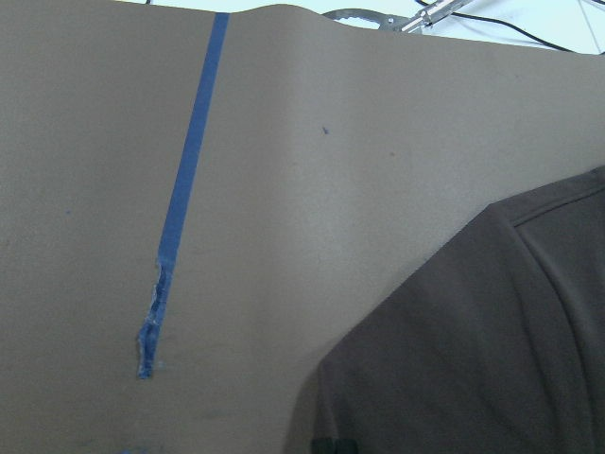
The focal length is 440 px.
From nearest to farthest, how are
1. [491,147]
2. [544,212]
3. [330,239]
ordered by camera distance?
[330,239]
[544,212]
[491,147]

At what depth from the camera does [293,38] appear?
31.5 cm

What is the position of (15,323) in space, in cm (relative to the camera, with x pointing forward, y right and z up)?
(20.5, -13.4, -4.4)

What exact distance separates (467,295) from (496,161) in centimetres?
9.7

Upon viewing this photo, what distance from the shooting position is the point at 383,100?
0.965 feet

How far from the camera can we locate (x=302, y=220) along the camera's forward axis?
24.5 centimetres

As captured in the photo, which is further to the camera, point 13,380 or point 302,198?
point 302,198

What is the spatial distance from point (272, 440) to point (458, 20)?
1.656 ft

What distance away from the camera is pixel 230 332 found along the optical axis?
212 mm

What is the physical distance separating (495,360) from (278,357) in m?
0.107

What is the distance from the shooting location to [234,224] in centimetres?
24.0

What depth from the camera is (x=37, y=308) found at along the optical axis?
0.685 feet

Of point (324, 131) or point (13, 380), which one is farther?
point (324, 131)

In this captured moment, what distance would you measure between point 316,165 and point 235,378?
13.0cm

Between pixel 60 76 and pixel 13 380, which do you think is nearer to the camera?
pixel 13 380

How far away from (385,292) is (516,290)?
0.072 metres

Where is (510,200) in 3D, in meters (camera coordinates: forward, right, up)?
(0.263, 0.125, 0.017)

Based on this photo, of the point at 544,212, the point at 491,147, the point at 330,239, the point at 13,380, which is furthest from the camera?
the point at 491,147

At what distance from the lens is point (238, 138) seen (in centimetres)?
26.8

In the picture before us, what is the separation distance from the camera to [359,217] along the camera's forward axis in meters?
0.249

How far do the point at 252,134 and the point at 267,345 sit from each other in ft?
0.425

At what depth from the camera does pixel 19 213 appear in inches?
9.13

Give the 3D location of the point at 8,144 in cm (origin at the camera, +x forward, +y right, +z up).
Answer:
(25.2, -17.0, 4.9)
